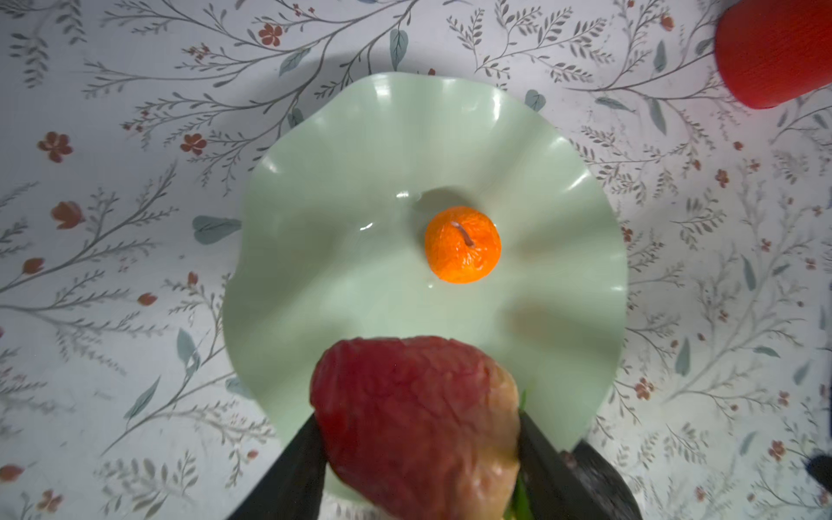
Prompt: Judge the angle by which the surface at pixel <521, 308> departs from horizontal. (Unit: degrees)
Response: ~46°

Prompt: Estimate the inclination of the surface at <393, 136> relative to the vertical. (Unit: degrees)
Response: ~41°

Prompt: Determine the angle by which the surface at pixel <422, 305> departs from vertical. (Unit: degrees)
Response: ~89°

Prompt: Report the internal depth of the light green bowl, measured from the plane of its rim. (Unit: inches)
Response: ~2.3in

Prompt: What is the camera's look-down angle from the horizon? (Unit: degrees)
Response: ~78°

